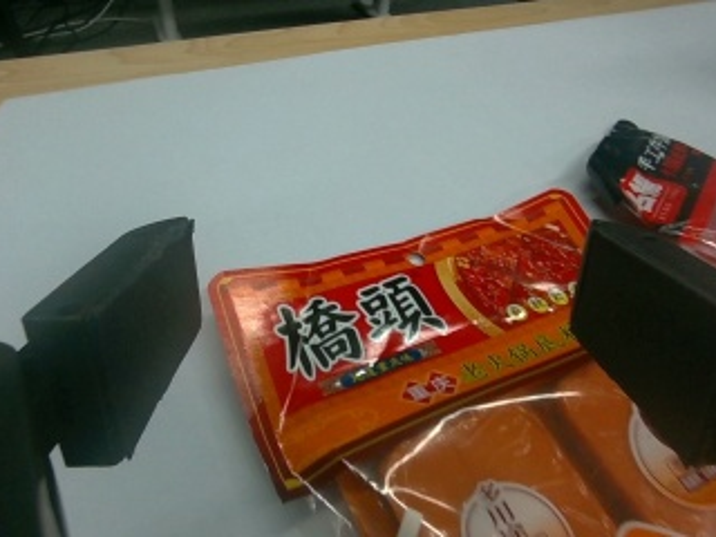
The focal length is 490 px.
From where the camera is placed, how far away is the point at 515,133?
0.30 meters

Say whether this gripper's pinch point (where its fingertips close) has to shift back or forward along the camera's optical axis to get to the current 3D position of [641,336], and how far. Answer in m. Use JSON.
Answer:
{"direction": "back", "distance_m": 0.026}

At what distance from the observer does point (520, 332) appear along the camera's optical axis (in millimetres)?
195

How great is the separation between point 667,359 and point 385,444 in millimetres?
98

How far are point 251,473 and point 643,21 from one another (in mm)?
504

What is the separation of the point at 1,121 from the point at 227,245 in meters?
0.15

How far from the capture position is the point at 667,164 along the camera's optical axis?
0.28m

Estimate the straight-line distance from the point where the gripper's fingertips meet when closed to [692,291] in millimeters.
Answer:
58

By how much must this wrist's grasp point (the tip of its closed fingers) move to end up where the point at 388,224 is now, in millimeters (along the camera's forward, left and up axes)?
(131, -10, 17)

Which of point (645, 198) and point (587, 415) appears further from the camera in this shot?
point (645, 198)

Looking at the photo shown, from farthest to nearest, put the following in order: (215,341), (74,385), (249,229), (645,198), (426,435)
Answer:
1. (645,198)
2. (249,229)
3. (215,341)
4. (426,435)
5. (74,385)

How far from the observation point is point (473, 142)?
0.29 meters

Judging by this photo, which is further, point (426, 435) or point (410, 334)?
point (410, 334)

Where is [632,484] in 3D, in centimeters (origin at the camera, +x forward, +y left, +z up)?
(15.3, -8.7, -6.9)

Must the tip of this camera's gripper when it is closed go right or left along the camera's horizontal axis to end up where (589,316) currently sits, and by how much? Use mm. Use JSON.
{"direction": "right", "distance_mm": 40}

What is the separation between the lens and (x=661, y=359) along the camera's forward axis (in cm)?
7.8

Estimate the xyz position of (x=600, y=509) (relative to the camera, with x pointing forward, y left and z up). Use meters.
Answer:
(0.147, -0.074, -0.073)

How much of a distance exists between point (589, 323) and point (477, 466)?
0.08m

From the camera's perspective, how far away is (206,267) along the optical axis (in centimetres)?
21.0

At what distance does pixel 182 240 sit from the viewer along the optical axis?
90 mm

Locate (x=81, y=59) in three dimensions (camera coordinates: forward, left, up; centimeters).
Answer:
(30.7, 17.6, 13.3)

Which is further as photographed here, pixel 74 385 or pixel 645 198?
pixel 645 198

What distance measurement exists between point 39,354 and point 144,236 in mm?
31

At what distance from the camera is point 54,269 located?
7.82 inches

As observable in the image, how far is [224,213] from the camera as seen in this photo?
9.06 inches

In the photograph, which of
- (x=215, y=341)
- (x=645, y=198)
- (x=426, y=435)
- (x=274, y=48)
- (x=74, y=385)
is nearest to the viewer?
(x=74, y=385)

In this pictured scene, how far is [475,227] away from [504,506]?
0.434 feet
